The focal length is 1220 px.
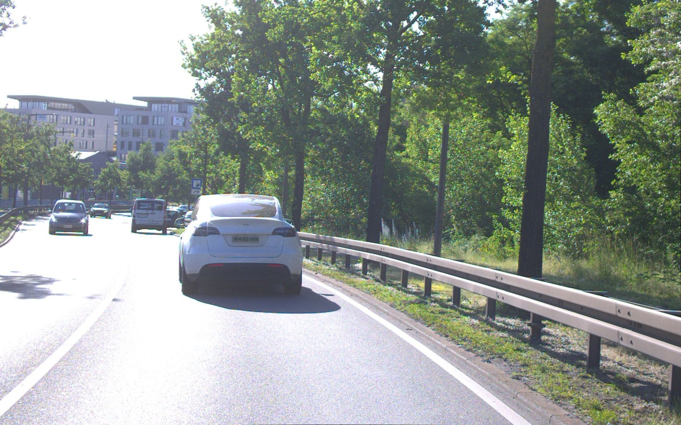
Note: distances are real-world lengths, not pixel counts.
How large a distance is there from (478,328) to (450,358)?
1.85 m

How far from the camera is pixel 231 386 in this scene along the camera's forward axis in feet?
32.2

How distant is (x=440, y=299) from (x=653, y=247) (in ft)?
44.1

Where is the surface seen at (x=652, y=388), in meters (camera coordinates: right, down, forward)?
(2.46, 1.41, 9.54)

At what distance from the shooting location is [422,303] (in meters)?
16.6

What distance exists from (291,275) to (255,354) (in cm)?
657

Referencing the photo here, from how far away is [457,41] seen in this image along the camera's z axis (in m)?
25.3

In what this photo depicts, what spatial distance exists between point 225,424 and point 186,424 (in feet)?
0.87

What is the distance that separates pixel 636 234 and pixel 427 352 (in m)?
18.1

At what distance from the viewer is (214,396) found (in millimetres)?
9387

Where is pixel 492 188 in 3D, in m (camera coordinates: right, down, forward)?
(5.58, -0.71, 44.00)

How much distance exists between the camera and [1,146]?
7071 centimetres

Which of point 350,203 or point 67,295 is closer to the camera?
point 67,295

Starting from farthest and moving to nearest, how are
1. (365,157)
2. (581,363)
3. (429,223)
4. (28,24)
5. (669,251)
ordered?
(365,157) > (429,223) > (28,24) > (669,251) > (581,363)

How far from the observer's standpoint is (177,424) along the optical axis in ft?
27.1

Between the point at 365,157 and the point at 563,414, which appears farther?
the point at 365,157

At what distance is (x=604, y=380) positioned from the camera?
9811mm

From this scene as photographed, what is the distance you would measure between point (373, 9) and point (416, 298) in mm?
8335

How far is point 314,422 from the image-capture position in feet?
27.2

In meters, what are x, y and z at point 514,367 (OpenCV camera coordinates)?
(1.54, 1.39, 10.63)

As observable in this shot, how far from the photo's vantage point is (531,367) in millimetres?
10533

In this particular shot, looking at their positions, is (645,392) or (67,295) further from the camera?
(67,295)

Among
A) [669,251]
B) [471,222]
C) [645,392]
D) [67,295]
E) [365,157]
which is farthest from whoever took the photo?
[365,157]
